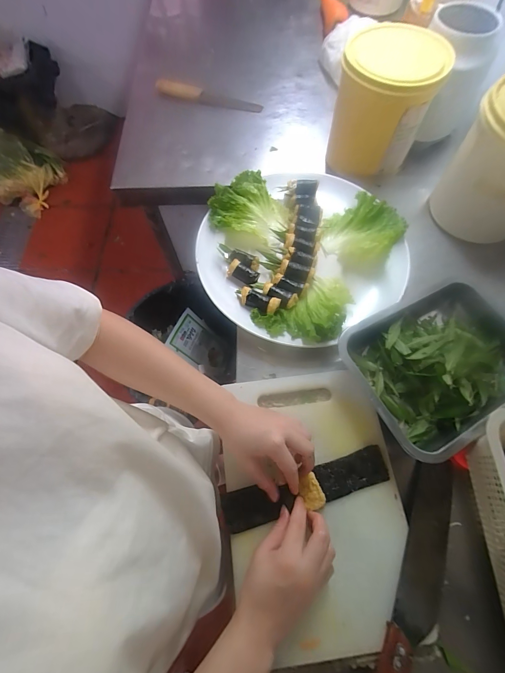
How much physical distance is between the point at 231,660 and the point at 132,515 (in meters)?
0.192

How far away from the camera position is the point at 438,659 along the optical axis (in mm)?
331

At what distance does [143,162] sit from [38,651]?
722 millimetres

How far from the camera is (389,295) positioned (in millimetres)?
509

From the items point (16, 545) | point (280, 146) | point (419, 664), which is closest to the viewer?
point (16, 545)

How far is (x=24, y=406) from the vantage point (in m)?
0.175

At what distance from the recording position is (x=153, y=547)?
0.746 feet

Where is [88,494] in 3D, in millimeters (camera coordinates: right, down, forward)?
(-106, 102, 196)

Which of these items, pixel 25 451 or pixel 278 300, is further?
pixel 278 300

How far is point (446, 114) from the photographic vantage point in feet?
1.943

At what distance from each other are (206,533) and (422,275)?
0.496 m

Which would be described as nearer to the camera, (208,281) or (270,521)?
(270,521)

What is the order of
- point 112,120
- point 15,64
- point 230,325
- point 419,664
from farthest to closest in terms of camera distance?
point 112,120 > point 15,64 > point 230,325 > point 419,664

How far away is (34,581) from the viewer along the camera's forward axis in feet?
0.500

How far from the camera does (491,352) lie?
0.426 meters

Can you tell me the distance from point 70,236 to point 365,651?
194.2 cm

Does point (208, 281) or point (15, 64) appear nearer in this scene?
point (208, 281)

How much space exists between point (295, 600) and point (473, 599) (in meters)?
0.231

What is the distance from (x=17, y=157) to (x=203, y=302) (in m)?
1.429

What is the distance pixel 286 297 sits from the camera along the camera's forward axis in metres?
0.474

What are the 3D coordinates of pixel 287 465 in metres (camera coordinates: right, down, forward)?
(0.040, 0.147, 0.346)

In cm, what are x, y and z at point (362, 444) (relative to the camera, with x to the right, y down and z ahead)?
(14.5, 14.3, 40.3)

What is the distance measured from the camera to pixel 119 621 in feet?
0.557
